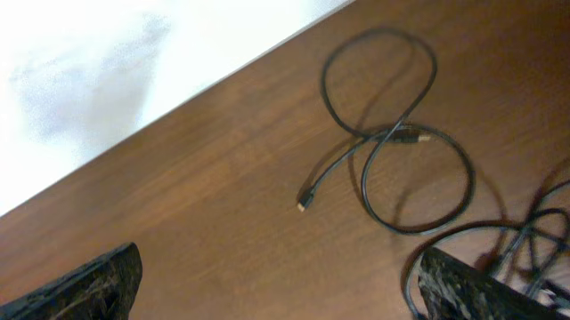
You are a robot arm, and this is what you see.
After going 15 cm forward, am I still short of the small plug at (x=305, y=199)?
yes
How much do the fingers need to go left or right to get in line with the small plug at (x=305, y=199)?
right: 1.1 in
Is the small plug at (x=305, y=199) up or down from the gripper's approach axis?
down
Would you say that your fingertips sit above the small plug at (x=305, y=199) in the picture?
no
